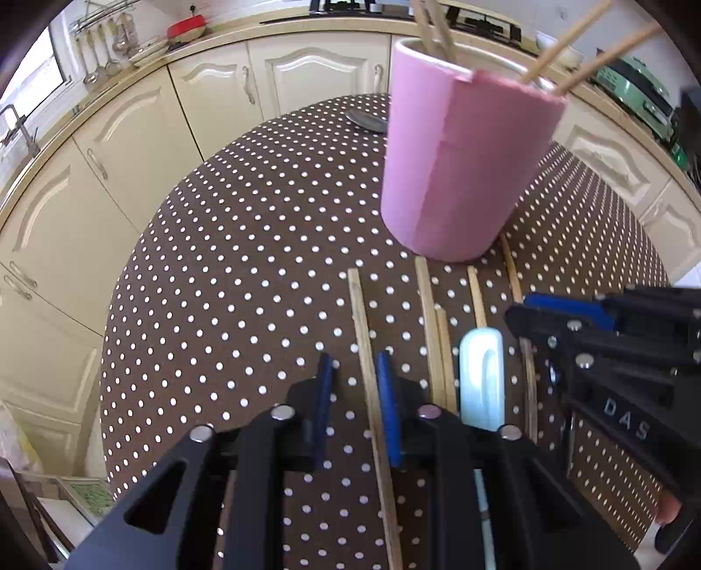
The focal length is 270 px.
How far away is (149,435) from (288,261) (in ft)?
0.446

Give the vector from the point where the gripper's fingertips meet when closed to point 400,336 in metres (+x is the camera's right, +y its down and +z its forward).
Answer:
(0.024, -0.013, 0.003)

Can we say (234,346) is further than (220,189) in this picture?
No

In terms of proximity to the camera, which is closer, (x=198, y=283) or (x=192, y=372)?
(x=192, y=372)

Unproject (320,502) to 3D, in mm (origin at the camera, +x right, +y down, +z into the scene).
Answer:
(-15, 97, 97)

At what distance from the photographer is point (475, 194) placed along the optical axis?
10.3 centimetres

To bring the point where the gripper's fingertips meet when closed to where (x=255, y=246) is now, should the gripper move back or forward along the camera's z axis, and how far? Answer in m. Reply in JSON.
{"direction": "forward", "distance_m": 0.030}

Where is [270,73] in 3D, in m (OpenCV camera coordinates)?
(-0.235, -0.630, 0.557)

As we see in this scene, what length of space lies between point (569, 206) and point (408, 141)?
201 mm

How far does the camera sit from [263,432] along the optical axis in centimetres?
6.7

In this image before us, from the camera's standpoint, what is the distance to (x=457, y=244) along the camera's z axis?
0.451 ft

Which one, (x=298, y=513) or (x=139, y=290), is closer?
(x=298, y=513)

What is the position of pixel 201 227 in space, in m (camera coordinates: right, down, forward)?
(-0.110, -0.048, 0.170)

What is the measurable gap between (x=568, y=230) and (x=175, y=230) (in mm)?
321

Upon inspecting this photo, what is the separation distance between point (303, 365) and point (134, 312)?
128 mm

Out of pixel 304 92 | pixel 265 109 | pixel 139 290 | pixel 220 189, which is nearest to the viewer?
pixel 139 290

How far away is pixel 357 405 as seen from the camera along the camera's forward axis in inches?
4.70

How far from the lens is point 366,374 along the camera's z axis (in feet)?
0.409

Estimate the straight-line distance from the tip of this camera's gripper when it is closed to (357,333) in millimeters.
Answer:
15

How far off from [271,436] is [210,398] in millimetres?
75

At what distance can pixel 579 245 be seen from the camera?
164 mm

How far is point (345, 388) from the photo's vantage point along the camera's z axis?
123mm

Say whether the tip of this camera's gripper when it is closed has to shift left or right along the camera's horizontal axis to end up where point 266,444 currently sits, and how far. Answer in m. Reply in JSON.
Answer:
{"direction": "left", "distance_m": 0.023}

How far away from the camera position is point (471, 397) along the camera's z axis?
0.111m

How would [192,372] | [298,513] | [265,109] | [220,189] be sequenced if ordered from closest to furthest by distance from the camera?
1. [298,513]
2. [192,372]
3. [220,189]
4. [265,109]

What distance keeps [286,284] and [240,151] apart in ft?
0.525

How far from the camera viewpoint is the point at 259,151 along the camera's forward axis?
21.0 cm
